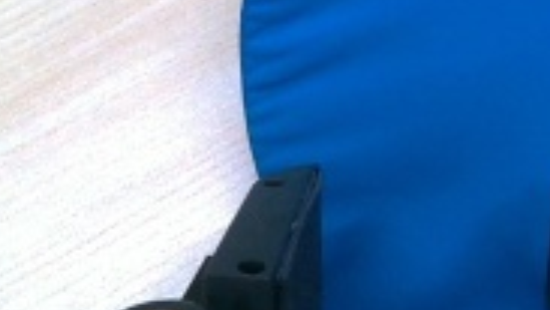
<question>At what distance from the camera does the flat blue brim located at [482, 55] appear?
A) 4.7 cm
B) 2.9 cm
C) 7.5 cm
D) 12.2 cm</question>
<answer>D) 12.2 cm</answer>
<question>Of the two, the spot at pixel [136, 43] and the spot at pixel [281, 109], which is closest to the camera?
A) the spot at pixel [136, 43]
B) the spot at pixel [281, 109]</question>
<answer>B) the spot at pixel [281, 109]</answer>
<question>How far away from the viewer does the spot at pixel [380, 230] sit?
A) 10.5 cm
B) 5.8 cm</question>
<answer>A) 10.5 cm</answer>
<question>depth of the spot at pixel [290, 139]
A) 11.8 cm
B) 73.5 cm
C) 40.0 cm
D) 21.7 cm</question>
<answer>A) 11.8 cm</answer>
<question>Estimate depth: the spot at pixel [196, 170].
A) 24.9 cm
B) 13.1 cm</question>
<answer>B) 13.1 cm</answer>
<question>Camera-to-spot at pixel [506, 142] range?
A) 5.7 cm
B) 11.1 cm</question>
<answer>B) 11.1 cm</answer>
